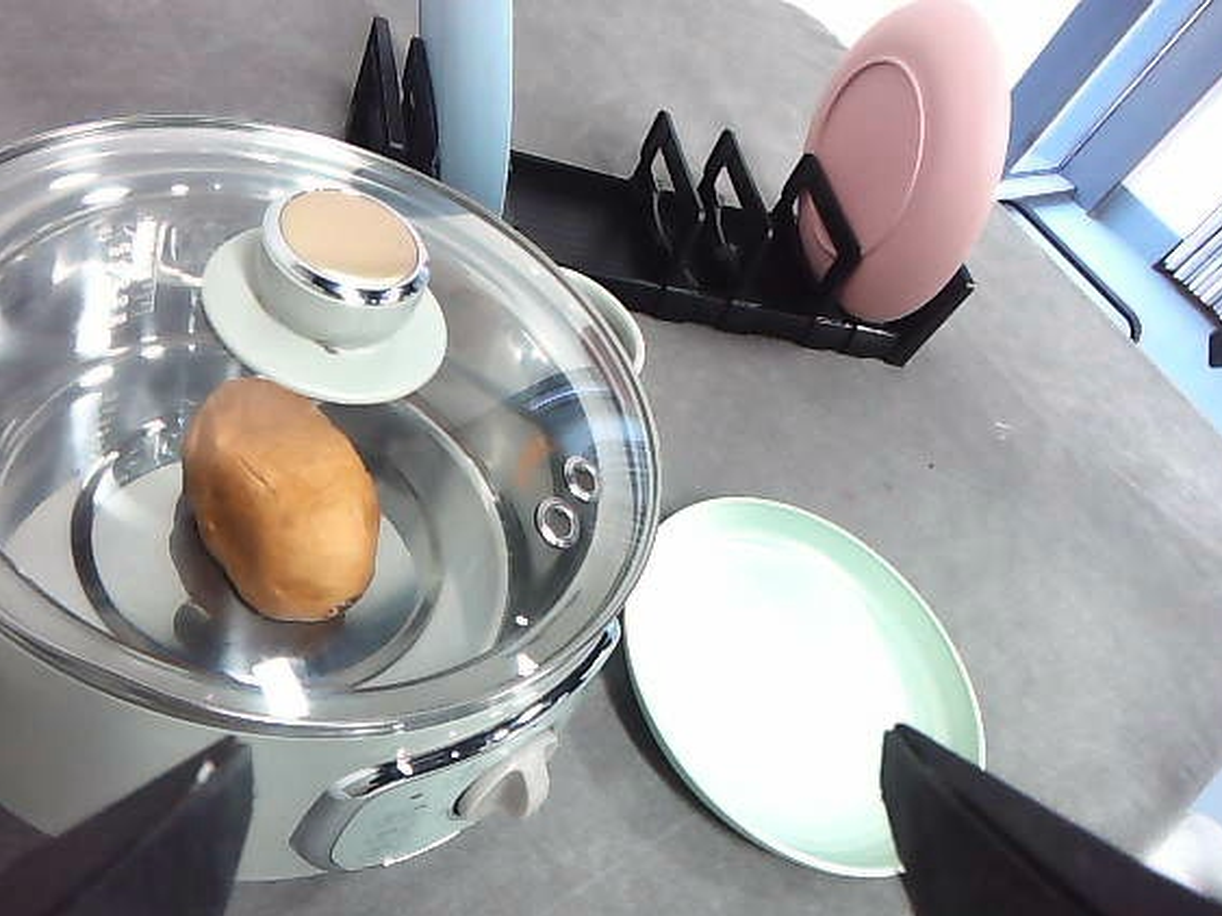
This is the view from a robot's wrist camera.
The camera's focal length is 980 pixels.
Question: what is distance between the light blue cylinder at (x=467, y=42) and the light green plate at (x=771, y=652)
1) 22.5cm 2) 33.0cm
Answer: 2

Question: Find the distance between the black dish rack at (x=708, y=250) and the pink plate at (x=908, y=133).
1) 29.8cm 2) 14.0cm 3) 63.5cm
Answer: 2

